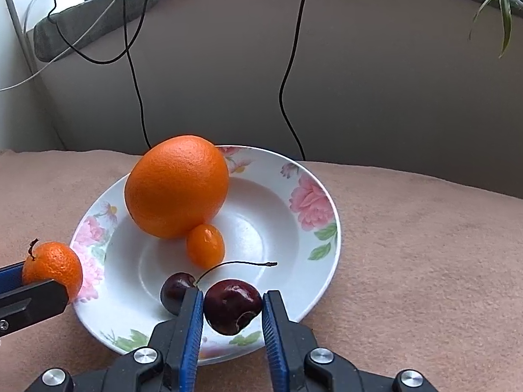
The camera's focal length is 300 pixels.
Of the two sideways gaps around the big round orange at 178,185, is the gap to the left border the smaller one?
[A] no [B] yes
[B] yes
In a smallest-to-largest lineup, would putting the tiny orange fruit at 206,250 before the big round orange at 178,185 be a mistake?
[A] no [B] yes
[A] no
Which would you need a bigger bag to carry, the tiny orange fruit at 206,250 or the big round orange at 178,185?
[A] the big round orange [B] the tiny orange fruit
[A] the big round orange
